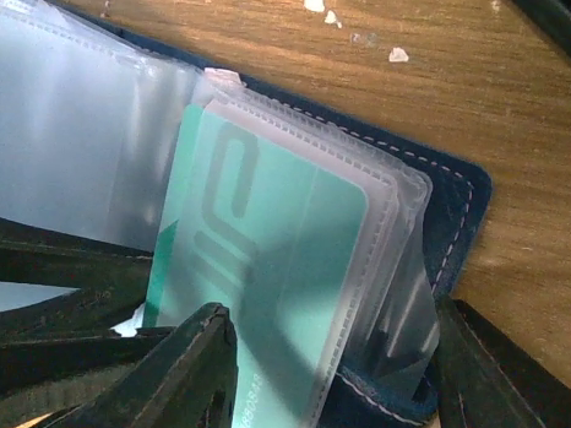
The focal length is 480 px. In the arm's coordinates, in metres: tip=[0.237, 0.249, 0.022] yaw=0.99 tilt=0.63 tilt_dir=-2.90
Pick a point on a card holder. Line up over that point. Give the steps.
Card holder: pixel (364, 420)
Where the gripper would land: (335, 328)
Offset right in the image ≈ 0.009 m
Offset up in the image ≈ -0.013 m
Image right, in the arm's axes = (cos(yaw), sin(yaw)) = (cos(0.99), sin(0.99)) = (0.549, 0.836)
Image up, in the arm's axes = (-sin(yaw), cos(yaw)) = (-0.836, 0.549)
Move = offset right × image right + offset up × image up = 0.009 × (0.549, 0.836) + (-0.013) × (-0.836, 0.549) = (0.016, 0.000) m
Target = tip + move = (0.237, 0.249) + (0.016, 0.000) = (0.253, 0.249) m
Distance to move = √(0.016² + 0.000²) = 0.016 m
Lined up to begin with (within 0.02 m)? 0.016 < 0.02, so yes
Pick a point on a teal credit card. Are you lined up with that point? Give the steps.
Teal credit card: pixel (259, 232)
Where the gripper would land: (335, 328)
Offset right in the image ≈ -0.015 m
Offset up in the image ≈ 0.019 m
Image right, in the arm's axes = (cos(yaw), sin(yaw)) = (cos(0.99), sin(0.99)) = (0.549, 0.836)
Image up, in the arm's axes = (-sin(yaw), cos(yaw)) = (-0.836, 0.549)
Move = offset right × image right + offset up × image up = -0.015 × (0.549, 0.836) + 0.019 × (-0.836, 0.549) = (-0.024, -0.002) m
Target = tip + move = (0.237, 0.249) + (-0.024, -0.002) = (0.213, 0.247) m
Distance to move = √((-0.024)² + (-0.002)²) = 0.024 m
Lined up (within 0.02 m)? 0.024 ≥ 0.02, so no
